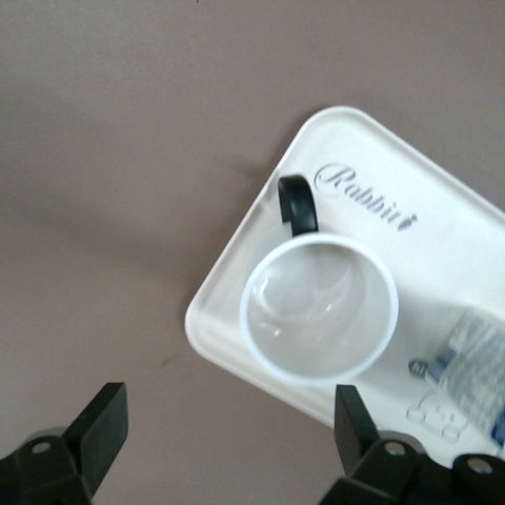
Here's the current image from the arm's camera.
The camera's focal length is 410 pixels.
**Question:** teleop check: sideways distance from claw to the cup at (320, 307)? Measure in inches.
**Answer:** 2.4 in to the right, roughly.

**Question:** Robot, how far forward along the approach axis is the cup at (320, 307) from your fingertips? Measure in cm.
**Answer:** 16.5 cm in the pointing direction.

